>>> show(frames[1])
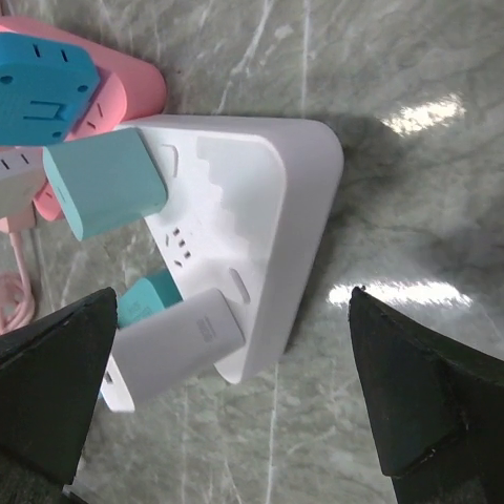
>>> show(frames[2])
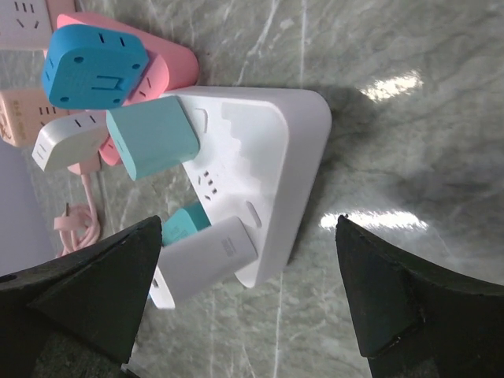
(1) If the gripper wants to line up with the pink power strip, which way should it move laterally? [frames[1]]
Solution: Left.
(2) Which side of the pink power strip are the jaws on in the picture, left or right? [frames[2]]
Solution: Right.
